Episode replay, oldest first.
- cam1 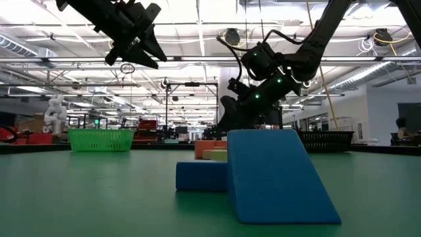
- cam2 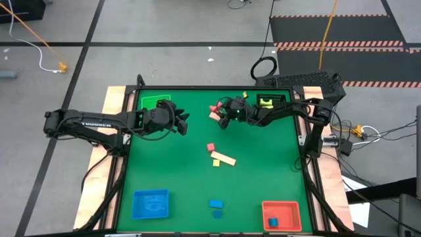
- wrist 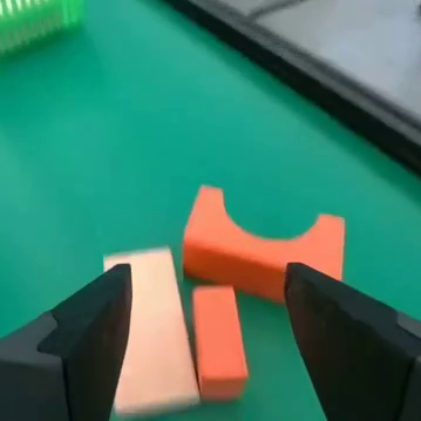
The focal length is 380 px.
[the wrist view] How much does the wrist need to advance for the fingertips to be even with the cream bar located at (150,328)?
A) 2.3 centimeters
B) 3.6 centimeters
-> A
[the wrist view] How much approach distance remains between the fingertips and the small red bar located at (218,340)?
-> 1.1 centimeters
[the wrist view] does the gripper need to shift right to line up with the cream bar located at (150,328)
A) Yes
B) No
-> B
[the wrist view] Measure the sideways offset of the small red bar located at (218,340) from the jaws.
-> 0.6 centimeters right
